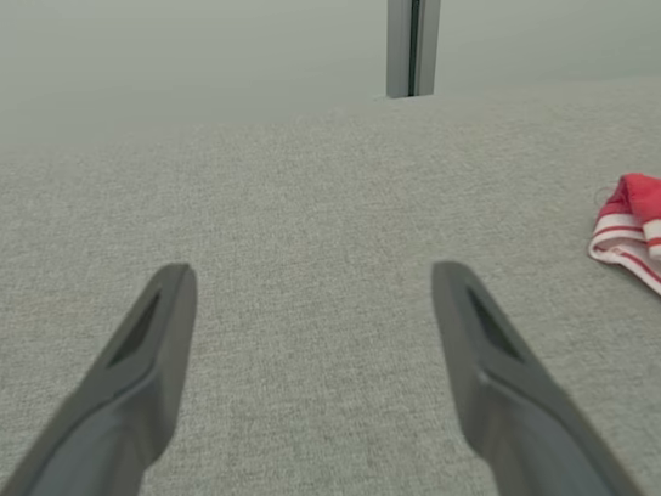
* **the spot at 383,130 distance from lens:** 0.405 m
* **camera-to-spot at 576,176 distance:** 0.328 m
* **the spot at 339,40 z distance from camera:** 0.753 m
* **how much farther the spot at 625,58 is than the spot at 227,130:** 0.366 m
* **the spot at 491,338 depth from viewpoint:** 0.088 m
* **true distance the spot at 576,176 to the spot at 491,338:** 0.270 m
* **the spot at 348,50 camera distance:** 0.762 m
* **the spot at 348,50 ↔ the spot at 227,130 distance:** 0.380 m
